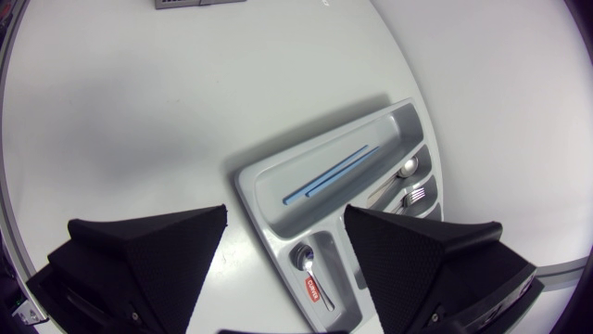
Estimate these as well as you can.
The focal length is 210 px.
How far is pixel x=414, y=185 from me, looking through this camera?
a. 17.5 centimeters b. 33.2 centimeters
Answer:
b
How far from pixel x=269, y=250 is pixel x=467, y=150?
a. 63.8 centimeters b. 93.7 centimeters
Answer:
a
Say the depth of pixel x=258, y=209.
a. 5.6 centimeters b. 10.4 centimeters c. 19.2 centimeters
Answer:
c
Relative to the camera, is pixel x=414, y=39 nearer than pixel x=148, y=188?
a. Yes b. No
Answer:
b
For this image, determine the depth of pixel x=467, y=150.
a. 46.8 centimeters b. 68.6 centimeters c. 100.6 centimeters
Answer:
a
Need depth of pixel x=248, y=167 from the camera.
a. 30.2 centimeters b. 19.2 centimeters
Answer:
b
What's the camera depth reading for pixel x=269, y=250?
a. 19.4 centimeters b. 10.1 centimeters
Answer:
a
